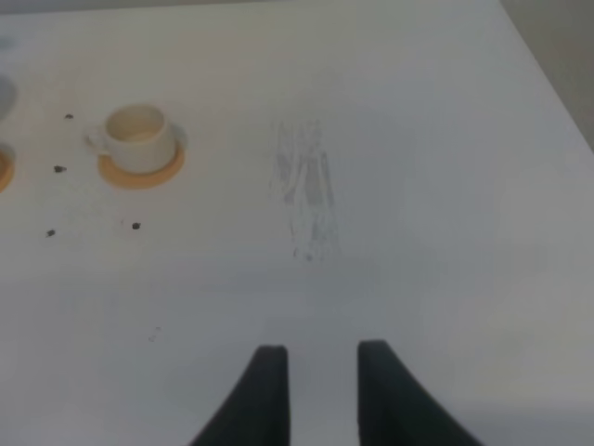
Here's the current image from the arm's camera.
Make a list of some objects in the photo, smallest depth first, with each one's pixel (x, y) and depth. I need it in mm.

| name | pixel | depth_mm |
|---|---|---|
| orange round coaster | [109, 171] | 477 |
| beige mug | [137, 138] | 485 |

